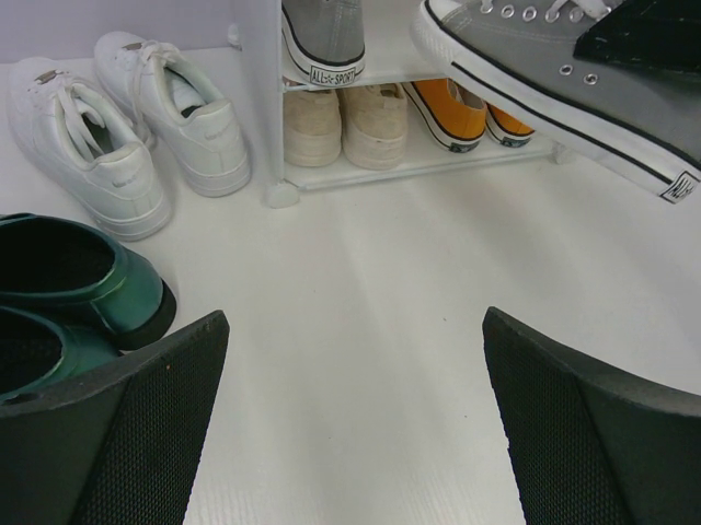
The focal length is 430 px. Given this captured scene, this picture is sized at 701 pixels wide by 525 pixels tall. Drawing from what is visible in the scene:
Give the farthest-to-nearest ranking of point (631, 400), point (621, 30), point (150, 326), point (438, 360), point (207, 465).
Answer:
point (438, 360), point (150, 326), point (207, 465), point (621, 30), point (631, 400)

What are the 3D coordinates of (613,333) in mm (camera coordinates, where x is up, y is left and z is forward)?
(-77, -289, 476)

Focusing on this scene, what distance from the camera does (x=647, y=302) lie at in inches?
19.81

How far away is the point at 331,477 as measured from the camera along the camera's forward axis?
0.367 meters

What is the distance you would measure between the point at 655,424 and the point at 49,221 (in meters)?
0.432

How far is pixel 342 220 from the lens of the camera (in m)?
0.504

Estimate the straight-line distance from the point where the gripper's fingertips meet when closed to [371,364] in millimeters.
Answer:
285

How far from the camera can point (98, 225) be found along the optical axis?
1.461ft

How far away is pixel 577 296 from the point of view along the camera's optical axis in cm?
49.4

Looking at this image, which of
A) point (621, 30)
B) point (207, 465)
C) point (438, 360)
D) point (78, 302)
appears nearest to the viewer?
point (621, 30)

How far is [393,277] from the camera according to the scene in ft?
1.558

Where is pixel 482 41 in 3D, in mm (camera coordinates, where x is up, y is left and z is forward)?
(161, -91, 306)

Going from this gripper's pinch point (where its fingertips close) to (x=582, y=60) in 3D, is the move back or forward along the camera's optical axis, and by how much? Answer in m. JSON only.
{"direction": "forward", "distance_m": 0.121}

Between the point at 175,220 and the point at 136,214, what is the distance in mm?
56

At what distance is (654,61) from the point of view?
24.2cm

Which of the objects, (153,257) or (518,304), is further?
(518,304)

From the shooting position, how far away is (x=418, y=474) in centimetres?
37.8

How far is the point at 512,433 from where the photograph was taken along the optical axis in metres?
0.119

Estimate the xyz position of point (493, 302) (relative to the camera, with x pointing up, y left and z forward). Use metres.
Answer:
(-0.042, -0.152, 0.475)

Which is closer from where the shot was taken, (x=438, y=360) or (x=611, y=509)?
(x=611, y=509)

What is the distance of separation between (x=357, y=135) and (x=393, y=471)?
0.359 metres

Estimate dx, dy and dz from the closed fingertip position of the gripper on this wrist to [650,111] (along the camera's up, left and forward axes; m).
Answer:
(0.110, -0.176, 0.102)

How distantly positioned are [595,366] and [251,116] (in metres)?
0.557

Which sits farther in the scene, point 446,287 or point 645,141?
point 446,287

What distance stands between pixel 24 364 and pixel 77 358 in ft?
0.308

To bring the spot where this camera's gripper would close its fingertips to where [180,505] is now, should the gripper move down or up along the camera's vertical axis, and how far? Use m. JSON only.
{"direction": "down", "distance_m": 0.044}

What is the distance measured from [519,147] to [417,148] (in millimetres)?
144
